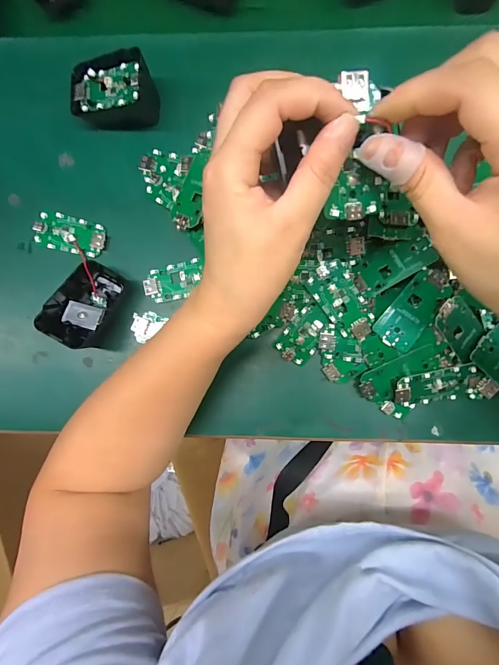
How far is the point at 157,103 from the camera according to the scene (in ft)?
1.049

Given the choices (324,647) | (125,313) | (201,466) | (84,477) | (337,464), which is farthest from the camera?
(201,466)

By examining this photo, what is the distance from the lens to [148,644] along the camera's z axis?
0.178 metres

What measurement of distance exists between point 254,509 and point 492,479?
24.0 centimetres

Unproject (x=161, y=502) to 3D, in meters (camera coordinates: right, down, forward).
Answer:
(-0.217, 0.421, 0.864)

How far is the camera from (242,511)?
0.399m

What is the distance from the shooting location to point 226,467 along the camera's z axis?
49.8cm

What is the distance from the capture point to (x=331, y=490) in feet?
1.071

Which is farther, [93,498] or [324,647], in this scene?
[93,498]

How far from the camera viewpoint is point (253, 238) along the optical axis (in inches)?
6.72

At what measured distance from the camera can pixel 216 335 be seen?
0.206 m

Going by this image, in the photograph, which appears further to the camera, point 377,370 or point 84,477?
point 377,370

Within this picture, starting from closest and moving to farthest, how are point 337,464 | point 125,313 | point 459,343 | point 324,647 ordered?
point 324,647 < point 459,343 < point 125,313 < point 337,464

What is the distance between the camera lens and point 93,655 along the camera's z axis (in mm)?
160

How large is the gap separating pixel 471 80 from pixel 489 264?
0.233 feet

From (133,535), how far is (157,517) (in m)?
0.706

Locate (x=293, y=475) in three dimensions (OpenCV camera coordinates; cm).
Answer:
(4.6, 14.7, 35.7)

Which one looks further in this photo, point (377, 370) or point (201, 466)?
point (201, 466)

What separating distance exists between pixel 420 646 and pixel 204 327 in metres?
0.211

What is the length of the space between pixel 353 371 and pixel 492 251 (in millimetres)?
154

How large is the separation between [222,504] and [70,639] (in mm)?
327

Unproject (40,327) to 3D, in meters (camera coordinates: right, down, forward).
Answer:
(-0.161, -0.003, 0.281)

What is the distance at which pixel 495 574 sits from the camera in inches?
6.47
